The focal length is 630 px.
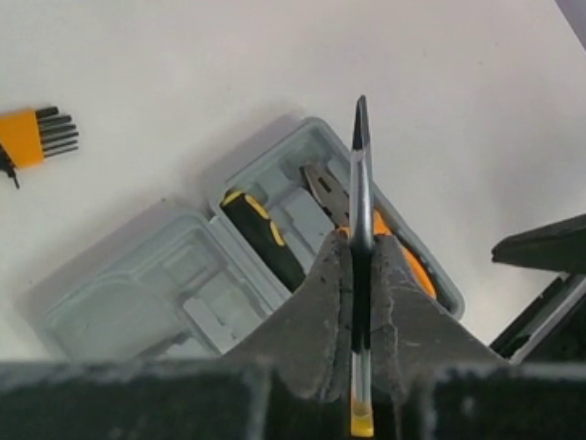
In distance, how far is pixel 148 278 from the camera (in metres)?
0.42

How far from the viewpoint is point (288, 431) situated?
46 millimetres

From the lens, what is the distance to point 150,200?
1.453ft

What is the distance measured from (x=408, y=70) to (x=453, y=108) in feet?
0.19

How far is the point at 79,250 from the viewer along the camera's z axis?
1.365 feet

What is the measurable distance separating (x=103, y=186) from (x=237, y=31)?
0.554 feet

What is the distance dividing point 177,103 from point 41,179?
4.27 inches

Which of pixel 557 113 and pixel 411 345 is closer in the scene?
pixel 411 345

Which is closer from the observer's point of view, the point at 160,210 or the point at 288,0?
the point at 160,210

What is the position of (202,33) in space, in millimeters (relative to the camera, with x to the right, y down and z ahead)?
(-70, -147, 494)

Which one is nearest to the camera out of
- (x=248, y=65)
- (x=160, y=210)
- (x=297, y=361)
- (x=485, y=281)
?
(x=297, y=361)

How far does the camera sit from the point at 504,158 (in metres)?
0.60

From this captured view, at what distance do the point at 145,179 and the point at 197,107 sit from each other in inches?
2.75

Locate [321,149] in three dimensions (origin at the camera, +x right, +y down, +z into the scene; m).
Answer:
(0.023, -0.057, 0.497)

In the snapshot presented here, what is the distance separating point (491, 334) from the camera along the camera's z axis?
53.7cm

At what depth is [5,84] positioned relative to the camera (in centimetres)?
42.4

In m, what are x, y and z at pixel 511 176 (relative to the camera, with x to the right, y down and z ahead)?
(0.214, -0.042, 0.594)

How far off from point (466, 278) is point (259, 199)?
0.20m

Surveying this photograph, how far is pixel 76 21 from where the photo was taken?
454mm

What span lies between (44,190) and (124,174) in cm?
5.1

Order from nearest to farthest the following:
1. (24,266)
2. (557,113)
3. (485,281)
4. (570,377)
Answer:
(570,377), (24,266), (485,281), (557,113)

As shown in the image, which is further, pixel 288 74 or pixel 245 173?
pixel 288 74

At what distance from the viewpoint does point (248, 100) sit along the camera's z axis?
1.622 ft
